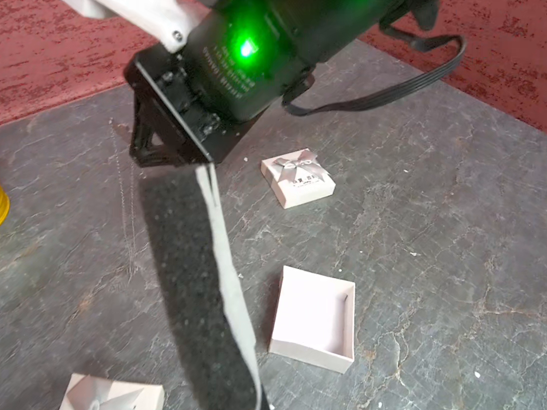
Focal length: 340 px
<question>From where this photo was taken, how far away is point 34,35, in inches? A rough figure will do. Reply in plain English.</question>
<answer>18 inches.</answer>
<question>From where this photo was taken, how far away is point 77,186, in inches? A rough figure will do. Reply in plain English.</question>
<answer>17 inches.</answer>
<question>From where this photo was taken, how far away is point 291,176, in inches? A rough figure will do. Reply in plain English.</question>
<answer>18 inches.</answer>
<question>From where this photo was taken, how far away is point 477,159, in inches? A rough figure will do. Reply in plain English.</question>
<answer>22 inches.</answer>
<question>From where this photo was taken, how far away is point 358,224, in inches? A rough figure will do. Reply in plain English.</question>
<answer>17 inches.</answer>
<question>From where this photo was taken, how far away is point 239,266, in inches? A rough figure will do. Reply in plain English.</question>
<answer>15 inches.</answer>
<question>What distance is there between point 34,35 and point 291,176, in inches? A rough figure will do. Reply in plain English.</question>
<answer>Straight line: 17 inches.</answer>
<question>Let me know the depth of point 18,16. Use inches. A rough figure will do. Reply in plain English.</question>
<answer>Looks like 17 inches.</answer>
